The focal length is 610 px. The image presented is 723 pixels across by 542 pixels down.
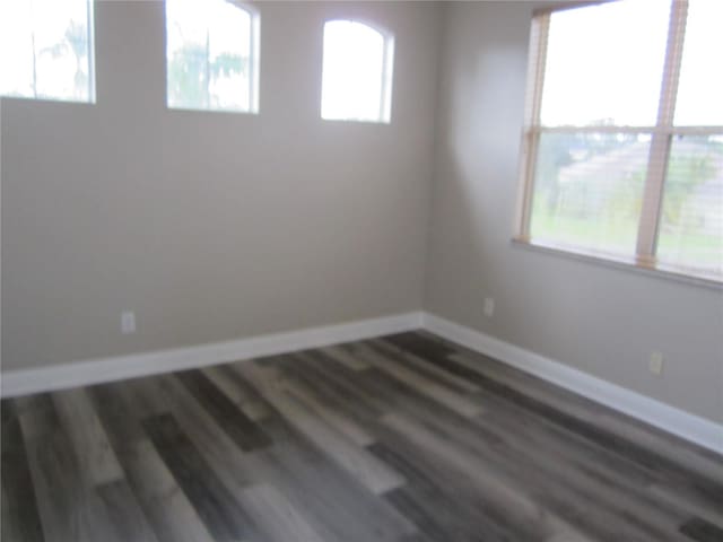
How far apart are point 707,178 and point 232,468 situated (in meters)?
2.68

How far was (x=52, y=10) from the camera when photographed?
3168 mm

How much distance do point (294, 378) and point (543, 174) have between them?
6.72 ft

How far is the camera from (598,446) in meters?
3.08

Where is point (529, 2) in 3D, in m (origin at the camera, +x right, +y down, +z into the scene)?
(1.05, -1.68, 3.82)

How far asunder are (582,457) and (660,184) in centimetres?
149

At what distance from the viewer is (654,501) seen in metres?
2.62

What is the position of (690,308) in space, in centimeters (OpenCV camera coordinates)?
(170, 20, 315)

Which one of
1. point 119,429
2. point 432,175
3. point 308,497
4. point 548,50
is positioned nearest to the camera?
point 308,497

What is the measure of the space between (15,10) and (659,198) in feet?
11.4

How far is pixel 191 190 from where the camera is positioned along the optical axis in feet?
12.0

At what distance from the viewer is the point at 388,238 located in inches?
181

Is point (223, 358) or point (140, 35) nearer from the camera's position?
point (140, 35)

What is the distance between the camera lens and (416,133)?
4.55 m

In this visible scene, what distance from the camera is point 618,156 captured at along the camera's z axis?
136 inches

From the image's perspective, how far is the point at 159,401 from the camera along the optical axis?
3363mm

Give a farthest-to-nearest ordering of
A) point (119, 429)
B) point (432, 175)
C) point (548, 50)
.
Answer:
point (432, 175) → point (548, 50) → point (119, 429)

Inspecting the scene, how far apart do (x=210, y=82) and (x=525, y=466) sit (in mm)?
2771

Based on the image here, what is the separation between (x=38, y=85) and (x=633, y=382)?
11.8 ft

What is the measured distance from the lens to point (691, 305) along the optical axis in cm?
314

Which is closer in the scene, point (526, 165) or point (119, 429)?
point (119, 429)

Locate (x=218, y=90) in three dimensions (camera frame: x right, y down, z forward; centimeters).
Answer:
(-87, -109, 370)

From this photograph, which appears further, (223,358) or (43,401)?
(223,358)
